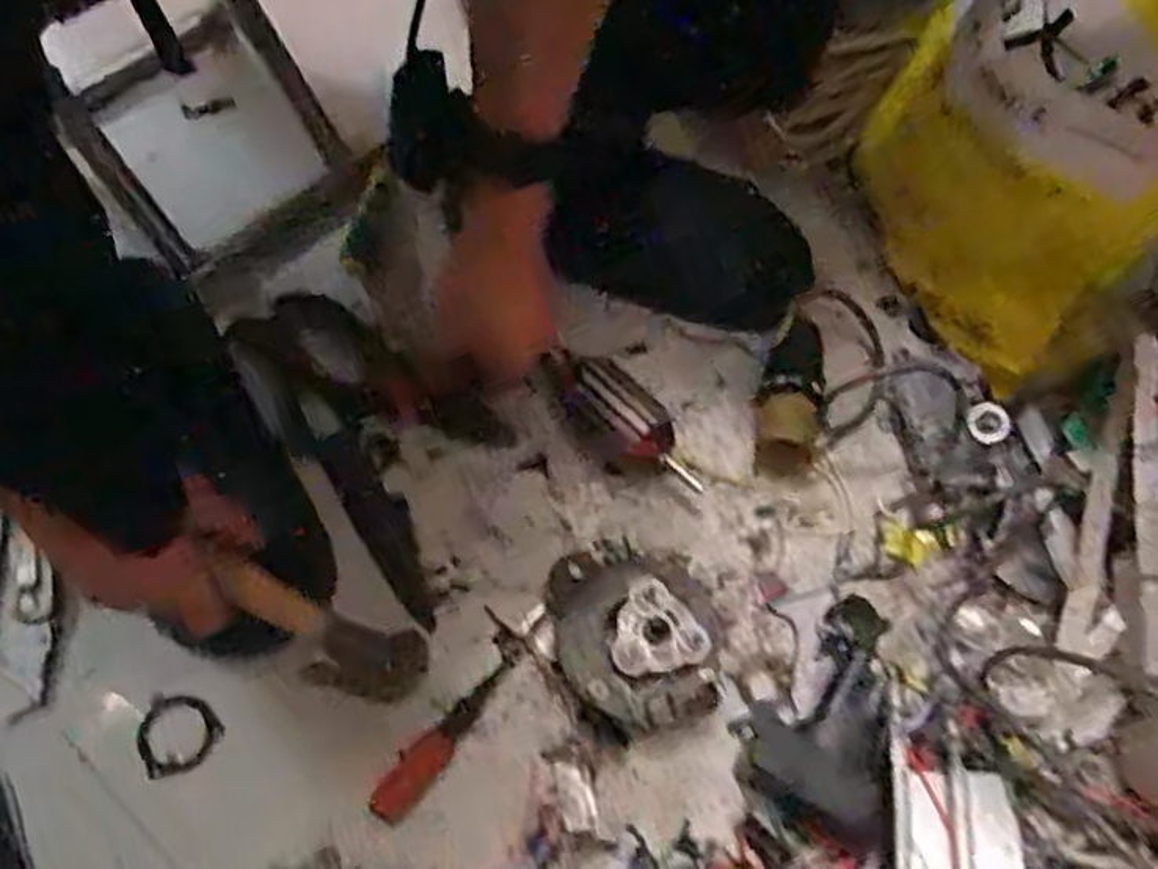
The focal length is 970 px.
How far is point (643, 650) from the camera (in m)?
0.570
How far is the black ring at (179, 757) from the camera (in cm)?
58.2
